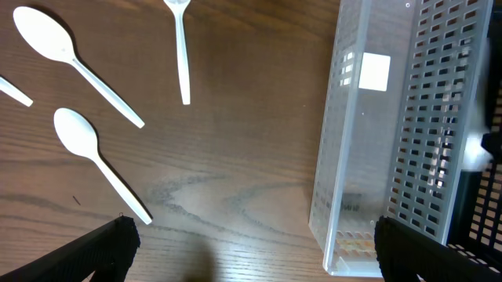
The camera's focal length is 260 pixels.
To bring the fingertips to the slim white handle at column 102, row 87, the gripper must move 17 centimeters left, 0 centimeters up and 22 centimeters forward.
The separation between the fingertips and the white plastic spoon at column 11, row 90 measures 34 centimeters.
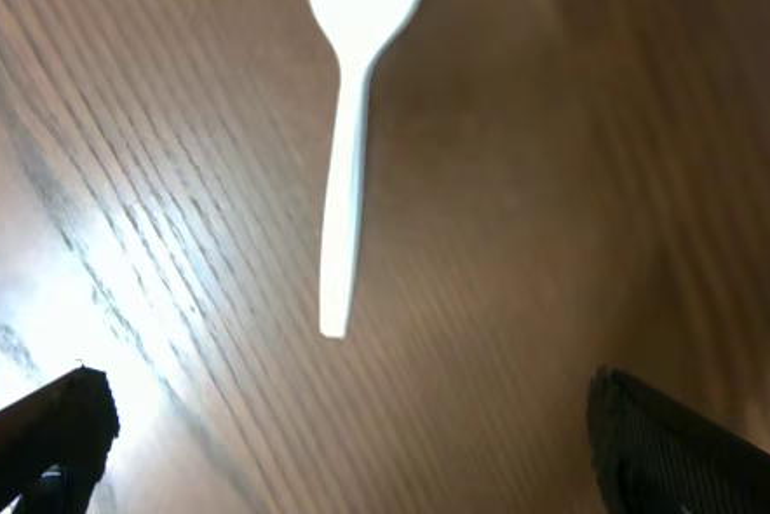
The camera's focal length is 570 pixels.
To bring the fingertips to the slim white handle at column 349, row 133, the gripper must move 0 centimeters right, 0 centimeters up and 12 centimeters forward.
